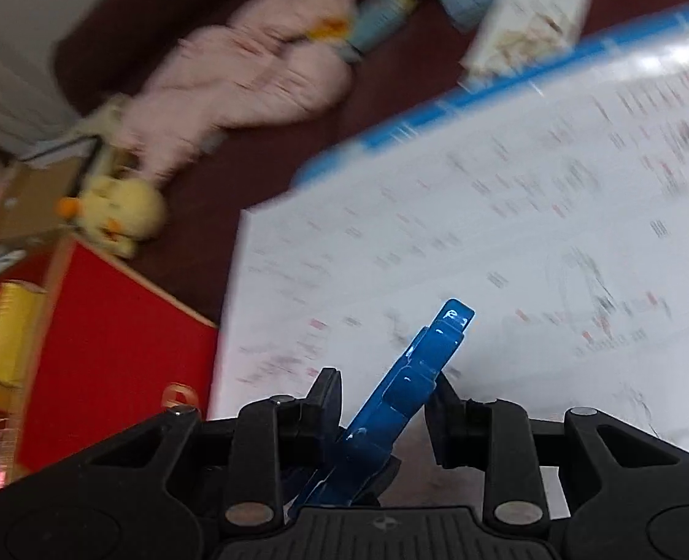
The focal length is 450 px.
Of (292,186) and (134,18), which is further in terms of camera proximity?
(134,18)

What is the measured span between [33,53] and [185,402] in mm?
1563

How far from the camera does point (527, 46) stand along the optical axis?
473 millimetres

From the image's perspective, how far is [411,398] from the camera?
0.415 feet

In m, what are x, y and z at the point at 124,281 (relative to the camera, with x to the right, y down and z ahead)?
(-0.203, 0.003, 0.387)

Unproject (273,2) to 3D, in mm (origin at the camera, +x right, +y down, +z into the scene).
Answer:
(-160, -573, 824)

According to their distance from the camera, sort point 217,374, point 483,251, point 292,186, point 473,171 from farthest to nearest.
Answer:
point 292,186 > point 217,374 > point 473,171 > point 483,251

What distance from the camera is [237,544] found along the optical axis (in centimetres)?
5.1

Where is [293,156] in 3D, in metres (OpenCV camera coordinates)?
(-0.078, -0.183, 0.664)

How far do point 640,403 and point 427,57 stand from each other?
1.826 ft

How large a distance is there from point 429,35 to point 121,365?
627mm

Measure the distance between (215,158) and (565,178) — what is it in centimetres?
63.0

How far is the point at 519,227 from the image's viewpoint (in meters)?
0.35

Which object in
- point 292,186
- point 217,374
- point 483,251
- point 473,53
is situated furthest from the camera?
point 292,186

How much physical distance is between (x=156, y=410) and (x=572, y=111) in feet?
1.58

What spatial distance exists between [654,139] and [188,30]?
3.483ft

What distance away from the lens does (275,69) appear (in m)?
0.76

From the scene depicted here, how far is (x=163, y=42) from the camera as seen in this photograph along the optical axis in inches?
39.79

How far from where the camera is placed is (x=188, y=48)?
0.89 metres

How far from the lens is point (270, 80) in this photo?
2.445ft

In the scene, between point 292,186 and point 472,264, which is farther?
point 292,186

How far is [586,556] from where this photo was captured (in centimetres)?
4.4
